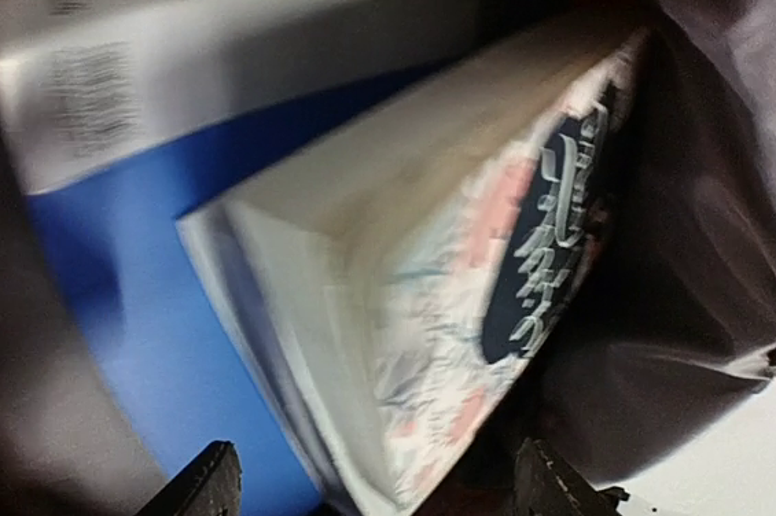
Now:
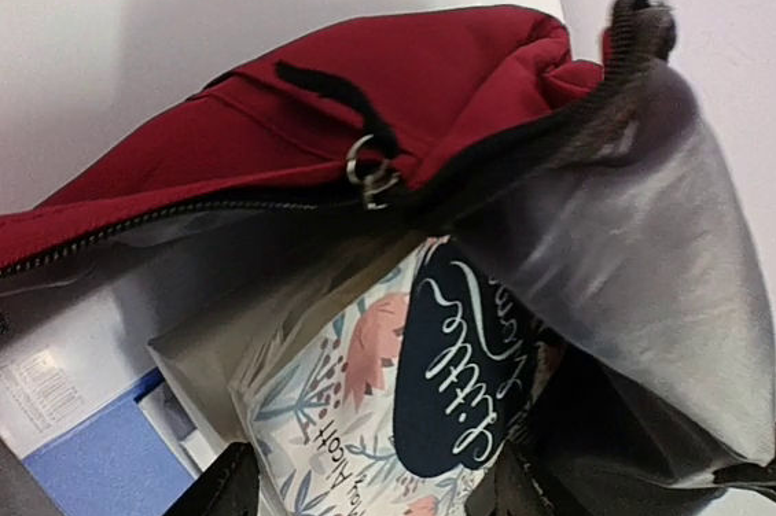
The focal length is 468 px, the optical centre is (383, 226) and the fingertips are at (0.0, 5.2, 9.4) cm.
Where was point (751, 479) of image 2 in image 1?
out of view
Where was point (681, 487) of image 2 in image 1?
[729, 372]
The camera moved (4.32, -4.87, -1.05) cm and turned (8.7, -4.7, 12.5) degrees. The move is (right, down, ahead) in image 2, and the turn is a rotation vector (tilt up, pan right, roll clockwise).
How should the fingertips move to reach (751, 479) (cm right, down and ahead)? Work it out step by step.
Match in image 1: out of view, so can't triangulate
Estimated depth ~ 10.3 cm
Right of the camera ~ 11.9 cm
Down from the camera ~ 8.2 cm
Offset = (right, down, depth) - fingertips = (11.9, 8.2, 10.3) - (0.0, 5.2, 9.4) = (11.9, 3.0, 0.9) cm
Would the fingertips close on that exact spot? no
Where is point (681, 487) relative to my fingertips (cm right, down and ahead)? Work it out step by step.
Match in image 1: (729, 372)
Lens distortion: too large to triangulate
Estimated depth ~ 13.3 cm
Right of the camera ~ 11.3 cm
Down from the camera ~ 9.9 cm
Offset = (right, down, depth) - fingertips = (11.3, 9.9, 13.3) - (0.0, 5.2, 9.4) = (11.3, 4.7, 3.9) cm
Would the fingertips close on that exact spot? no
